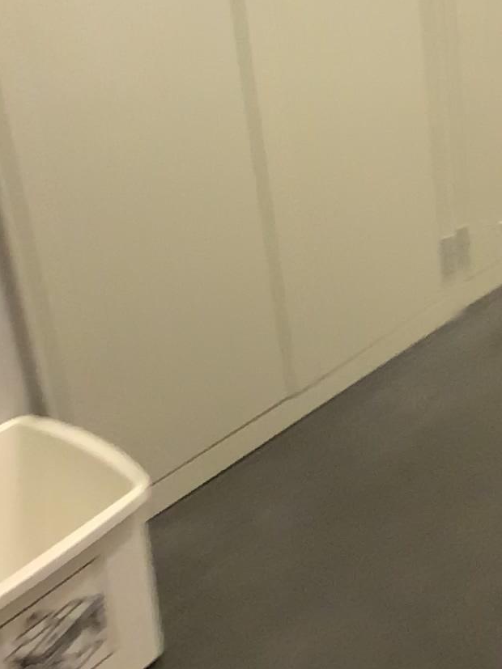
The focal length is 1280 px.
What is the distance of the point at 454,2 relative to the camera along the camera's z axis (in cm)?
249

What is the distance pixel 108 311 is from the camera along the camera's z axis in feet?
7.01

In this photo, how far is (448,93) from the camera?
8.39ft

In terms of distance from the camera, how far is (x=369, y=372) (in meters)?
2.61

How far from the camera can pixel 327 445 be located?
2431 mm

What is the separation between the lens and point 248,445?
7.99 feet

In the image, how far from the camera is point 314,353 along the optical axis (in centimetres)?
251

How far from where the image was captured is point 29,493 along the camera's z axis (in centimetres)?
209

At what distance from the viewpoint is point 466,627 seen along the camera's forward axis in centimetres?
198
